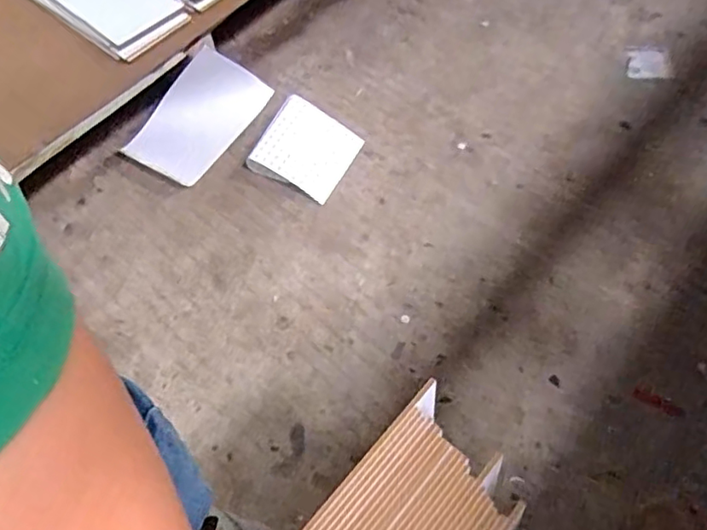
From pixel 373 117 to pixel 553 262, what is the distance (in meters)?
0.336

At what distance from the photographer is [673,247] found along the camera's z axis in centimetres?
76.5

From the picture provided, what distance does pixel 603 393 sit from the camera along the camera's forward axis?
668mm

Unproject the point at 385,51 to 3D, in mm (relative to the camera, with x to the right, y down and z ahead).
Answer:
(51, -350, 962)

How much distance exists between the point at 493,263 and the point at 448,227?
0.075m

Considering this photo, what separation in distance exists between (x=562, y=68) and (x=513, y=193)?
265 millimetres

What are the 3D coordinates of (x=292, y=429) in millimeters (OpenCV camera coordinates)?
(-66, 179, 634)

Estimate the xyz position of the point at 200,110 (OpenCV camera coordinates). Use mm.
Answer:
(-238, -241, 906)

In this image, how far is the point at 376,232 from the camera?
764 millimetres

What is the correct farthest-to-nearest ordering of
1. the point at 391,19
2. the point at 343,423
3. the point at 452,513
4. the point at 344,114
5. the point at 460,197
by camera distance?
the point at 391,19 → the point at 344,114 → the point at 460,197 → the point at 343,423 → the point at 452,513

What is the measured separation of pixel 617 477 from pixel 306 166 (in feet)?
1.714

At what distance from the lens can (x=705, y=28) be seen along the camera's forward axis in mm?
964

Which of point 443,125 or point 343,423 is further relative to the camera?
point 443,125

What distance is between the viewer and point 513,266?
748 mm

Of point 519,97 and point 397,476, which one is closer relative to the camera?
point 397,476

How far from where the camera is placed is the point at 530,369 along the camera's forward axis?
678mm

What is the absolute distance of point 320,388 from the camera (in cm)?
66.1

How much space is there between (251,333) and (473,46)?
1.936ft

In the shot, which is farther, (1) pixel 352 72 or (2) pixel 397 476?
(1) pixel 352 72

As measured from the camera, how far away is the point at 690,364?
690mm

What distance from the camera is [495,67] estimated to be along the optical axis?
3.106 feet

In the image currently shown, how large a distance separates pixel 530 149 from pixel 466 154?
92 mm

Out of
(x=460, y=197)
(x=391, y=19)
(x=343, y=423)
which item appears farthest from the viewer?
(x=391, y=19)
